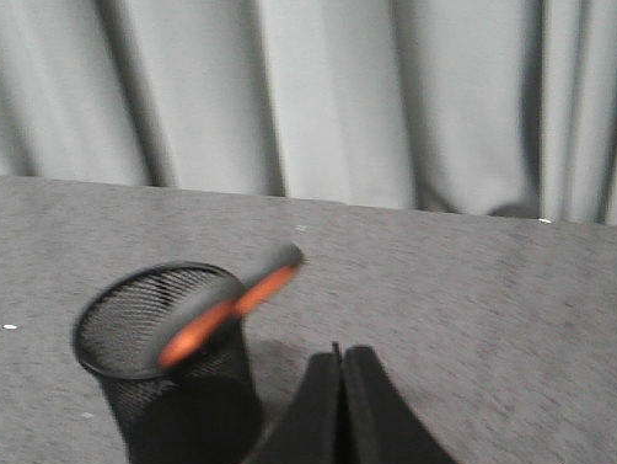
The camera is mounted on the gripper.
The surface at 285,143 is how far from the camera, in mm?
Roughly 577 millimetres from the viewpoint.
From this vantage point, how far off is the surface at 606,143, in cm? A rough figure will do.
It's roughly 49 centimetres from the lens.
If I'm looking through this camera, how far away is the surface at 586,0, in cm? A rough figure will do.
Close to 43 centimetres.
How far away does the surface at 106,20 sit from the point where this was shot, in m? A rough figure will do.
Roughly 0.58 metres from the viewpoint.
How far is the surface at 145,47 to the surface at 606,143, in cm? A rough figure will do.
Around 40 centimetres.
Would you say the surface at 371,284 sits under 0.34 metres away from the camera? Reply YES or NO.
NO
